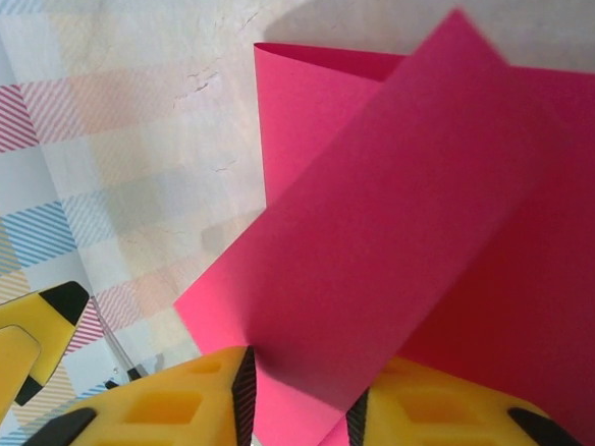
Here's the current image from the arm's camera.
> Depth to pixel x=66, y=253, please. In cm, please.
62.8 cm
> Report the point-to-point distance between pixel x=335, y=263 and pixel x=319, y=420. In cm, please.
4.1 cm
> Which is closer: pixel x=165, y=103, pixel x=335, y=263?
Pixel x=335, y=263
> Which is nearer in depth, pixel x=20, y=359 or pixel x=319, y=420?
Pixel x=319, y=420
